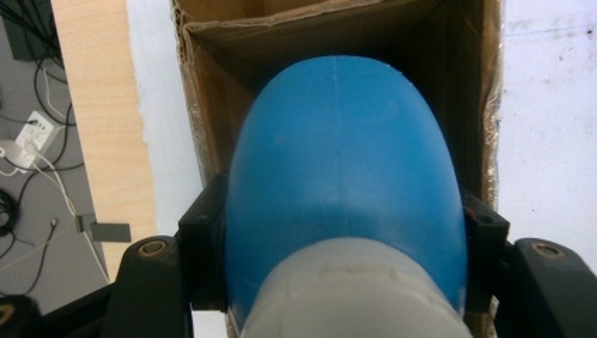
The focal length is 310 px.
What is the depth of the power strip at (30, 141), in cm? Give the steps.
Actual span ≈ 9.8 cm
Edge pixels: (18, 134), (43, 150)
Apparent span = √((43 - 18)² + (150 - 134)²) = 30 px
Distance = focal length × actual span / apparent span = 310 × 9.8 / 30 = 101.3 cm
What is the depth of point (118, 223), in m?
0.326
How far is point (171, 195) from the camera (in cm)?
29.9
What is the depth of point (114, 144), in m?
0.308
